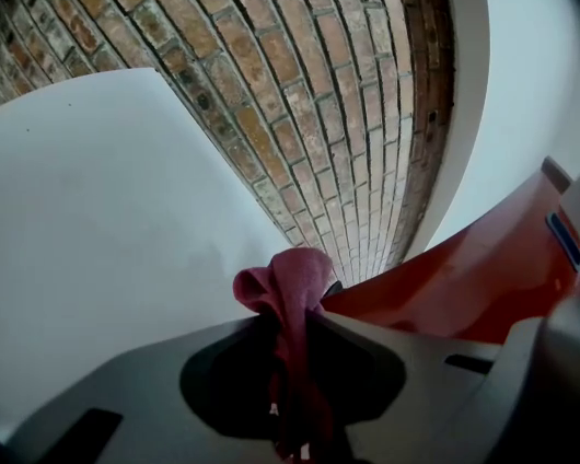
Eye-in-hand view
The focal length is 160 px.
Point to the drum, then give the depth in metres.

I can't see the drum here.

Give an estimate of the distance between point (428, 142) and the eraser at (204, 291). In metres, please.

I don't see the eraser anywhere in the frame.

